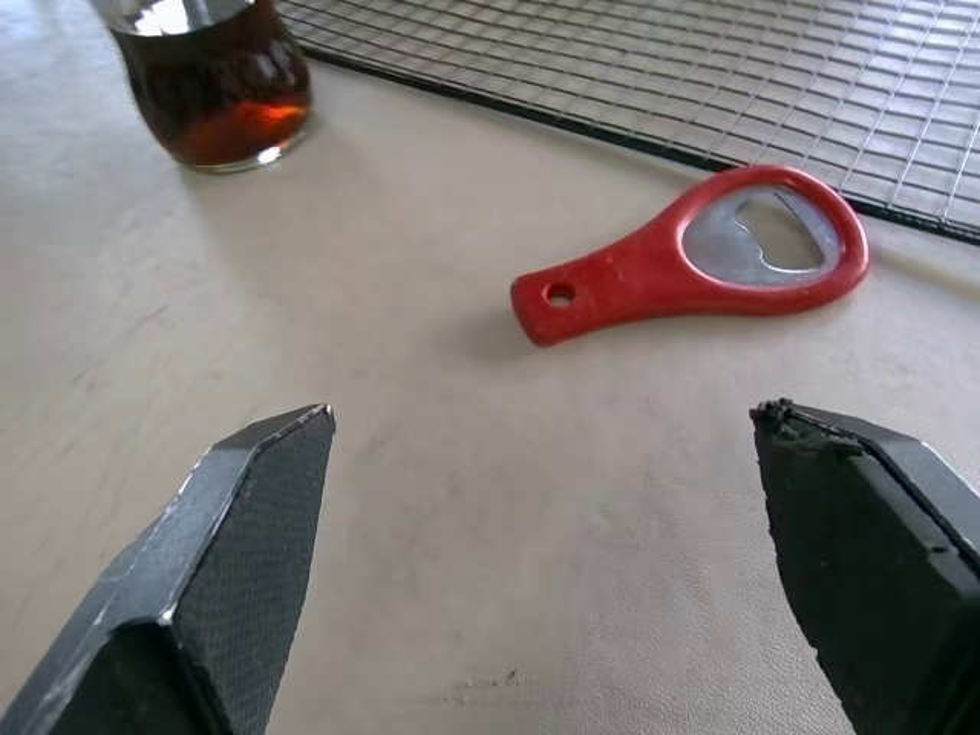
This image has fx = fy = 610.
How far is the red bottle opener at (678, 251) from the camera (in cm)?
16.7
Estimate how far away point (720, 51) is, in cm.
23.3
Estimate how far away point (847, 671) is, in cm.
7.2
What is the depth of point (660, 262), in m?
0.16
